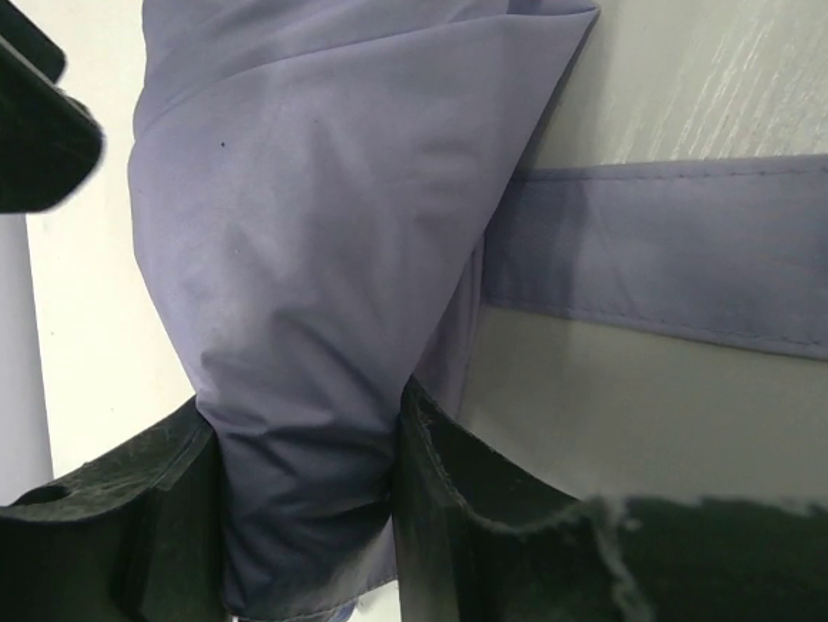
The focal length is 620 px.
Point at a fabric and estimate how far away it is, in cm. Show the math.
Position in the image: (770, 256)
Opposite edges: (711, 163), (711, 341)
Span in the image = 341 − 163 = 178 px
True span ≈ 3.0 cm
Distance = focal length × true span ÷ span in the image = 620 × 3.0 ÷ 178 = 10.4 cm
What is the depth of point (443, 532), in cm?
6.5
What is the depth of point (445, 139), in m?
0.109
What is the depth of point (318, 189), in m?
0.103
